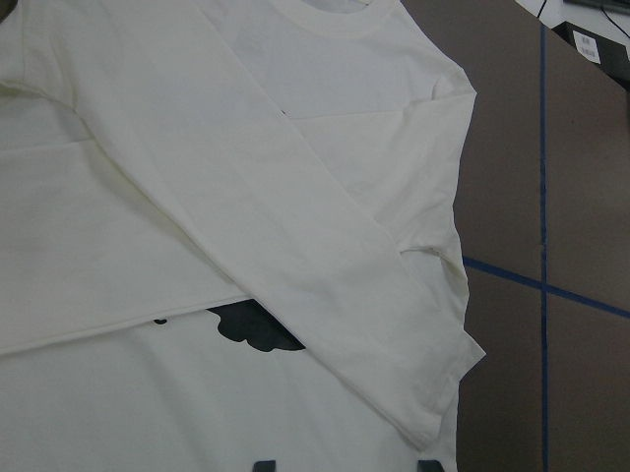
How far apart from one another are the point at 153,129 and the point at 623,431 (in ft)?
2.259

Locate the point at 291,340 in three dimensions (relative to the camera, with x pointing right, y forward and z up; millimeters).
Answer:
(-19, 368, -82)

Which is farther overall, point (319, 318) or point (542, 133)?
point (542, 133)

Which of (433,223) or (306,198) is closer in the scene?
(306,198)

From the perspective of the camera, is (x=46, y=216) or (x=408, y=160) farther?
(x=408, y=160)

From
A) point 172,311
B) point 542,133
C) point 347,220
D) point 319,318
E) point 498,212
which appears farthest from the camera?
point 542,133

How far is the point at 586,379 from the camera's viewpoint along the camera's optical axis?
58.3cm

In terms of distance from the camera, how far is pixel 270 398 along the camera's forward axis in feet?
1.143

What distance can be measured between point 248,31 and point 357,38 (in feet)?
0.412

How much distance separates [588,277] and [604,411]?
0.574 ft

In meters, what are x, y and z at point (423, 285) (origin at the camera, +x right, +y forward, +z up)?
(0.107, 0.453, -0.046)

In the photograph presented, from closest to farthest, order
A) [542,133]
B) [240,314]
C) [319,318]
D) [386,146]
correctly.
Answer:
[240,314] → [319,318] → [386,146] → [542,133]

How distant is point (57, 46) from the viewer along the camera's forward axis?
31.1 centimetres

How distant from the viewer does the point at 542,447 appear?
0.514 metres

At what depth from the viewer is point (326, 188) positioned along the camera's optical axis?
0.409 meters

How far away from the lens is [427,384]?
430 mm

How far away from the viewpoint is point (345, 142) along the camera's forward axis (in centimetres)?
43.3

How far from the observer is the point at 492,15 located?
611 mm

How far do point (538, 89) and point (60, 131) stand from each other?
605 millimetres

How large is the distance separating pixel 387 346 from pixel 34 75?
343 mm

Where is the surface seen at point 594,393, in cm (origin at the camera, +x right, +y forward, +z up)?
(35.8, 58.7, -20.0)

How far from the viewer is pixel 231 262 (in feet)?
1.141

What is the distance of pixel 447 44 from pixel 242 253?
1.235 ft
